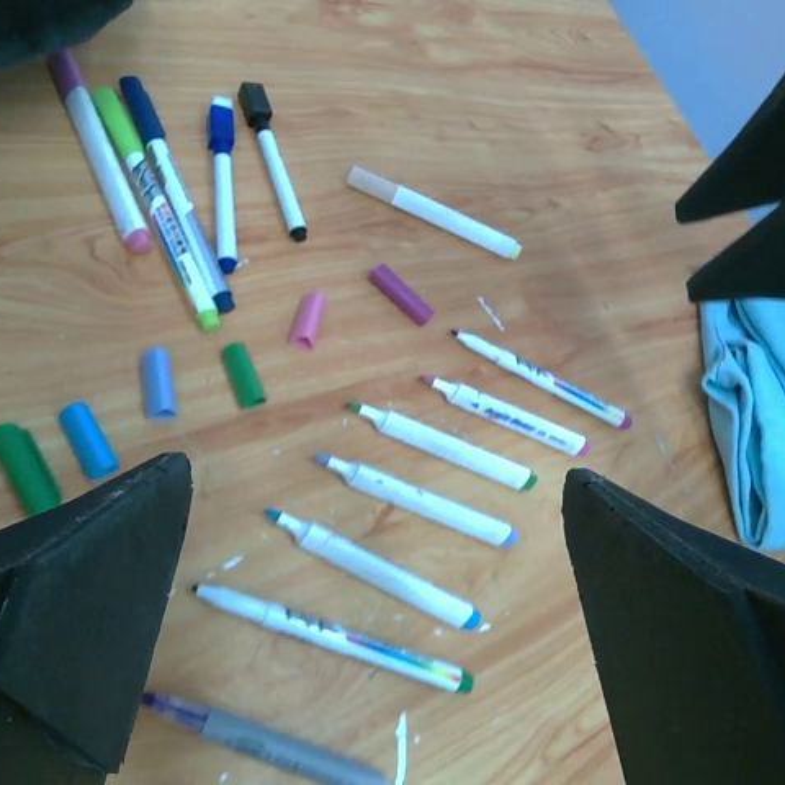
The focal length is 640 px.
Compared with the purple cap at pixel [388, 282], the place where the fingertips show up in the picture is lower.
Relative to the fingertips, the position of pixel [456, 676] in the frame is lower.
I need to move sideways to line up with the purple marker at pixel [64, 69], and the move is 16.4 centimetres left.
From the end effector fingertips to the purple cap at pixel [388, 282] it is 22.5 centimetres.
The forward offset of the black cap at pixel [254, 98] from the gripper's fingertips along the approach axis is 28.3 centimetres.
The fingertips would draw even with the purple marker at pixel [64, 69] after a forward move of 24.8 centimetres.
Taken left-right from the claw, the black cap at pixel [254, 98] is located 7.7 centimetres left.
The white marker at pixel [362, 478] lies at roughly 30.1 centimetres from the camera.
